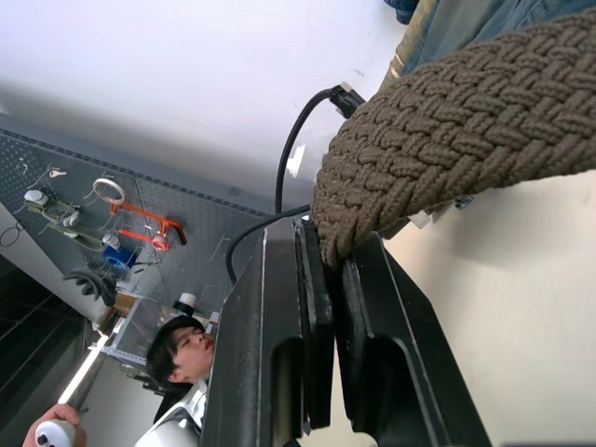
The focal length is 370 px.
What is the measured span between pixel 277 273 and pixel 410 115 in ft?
0.13

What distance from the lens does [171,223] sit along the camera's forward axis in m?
1.05

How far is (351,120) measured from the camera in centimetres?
7.7

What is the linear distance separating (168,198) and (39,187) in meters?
0.41

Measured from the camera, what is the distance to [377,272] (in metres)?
0.07

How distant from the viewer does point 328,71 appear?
30.53 inches

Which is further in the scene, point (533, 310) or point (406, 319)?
point (533, 310)

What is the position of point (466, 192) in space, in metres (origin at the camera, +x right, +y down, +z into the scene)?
(0.030, -0.005, 0.064)

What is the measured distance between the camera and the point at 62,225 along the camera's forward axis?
1.14m

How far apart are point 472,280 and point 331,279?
0.20m

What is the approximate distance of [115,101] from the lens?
3.083 feet

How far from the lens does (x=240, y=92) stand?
85.6 cm

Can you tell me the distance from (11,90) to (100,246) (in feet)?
1.74

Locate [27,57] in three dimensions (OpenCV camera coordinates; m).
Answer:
(-0.672, -0.398, 0.885)

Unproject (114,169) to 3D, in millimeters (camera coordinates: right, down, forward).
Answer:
(-474, -126, 923)

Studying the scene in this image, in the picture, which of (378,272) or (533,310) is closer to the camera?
(378,272)

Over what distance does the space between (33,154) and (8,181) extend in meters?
0.20

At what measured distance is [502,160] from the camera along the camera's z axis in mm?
61

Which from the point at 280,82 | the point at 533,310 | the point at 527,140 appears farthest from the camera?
the point at 280,82

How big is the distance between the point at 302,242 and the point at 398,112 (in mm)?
32

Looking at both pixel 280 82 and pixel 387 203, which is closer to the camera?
pixel 387 203

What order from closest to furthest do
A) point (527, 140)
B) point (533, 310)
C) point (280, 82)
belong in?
point (527, 140) → point (533, 310) → point (280, 82)

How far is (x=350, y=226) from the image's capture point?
68mm
